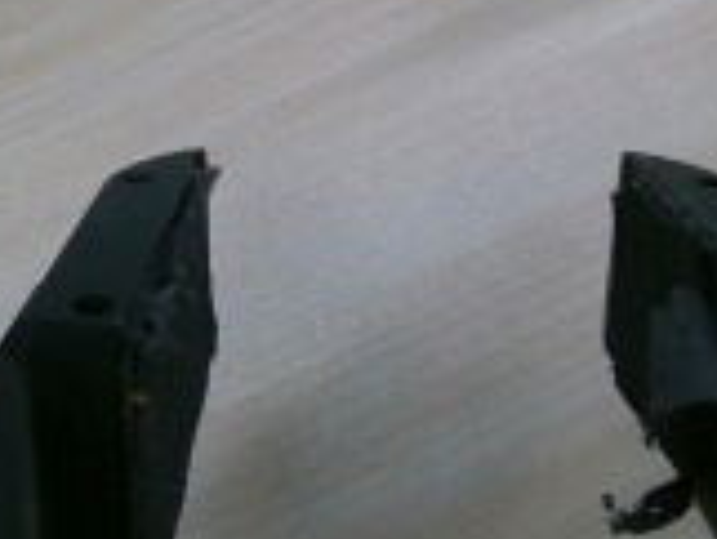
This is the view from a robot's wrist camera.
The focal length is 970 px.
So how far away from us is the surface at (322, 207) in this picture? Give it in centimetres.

Approximately 13.8 centimetres.

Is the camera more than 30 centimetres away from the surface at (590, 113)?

No.

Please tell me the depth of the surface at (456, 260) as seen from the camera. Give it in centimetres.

Approximately 13.5 centimetres.

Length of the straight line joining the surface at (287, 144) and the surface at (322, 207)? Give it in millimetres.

Approximately 12 millimetres.

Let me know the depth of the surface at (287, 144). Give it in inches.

Approximately 5.6 inches.

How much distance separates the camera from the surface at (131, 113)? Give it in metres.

Approximately 0.144 metres.

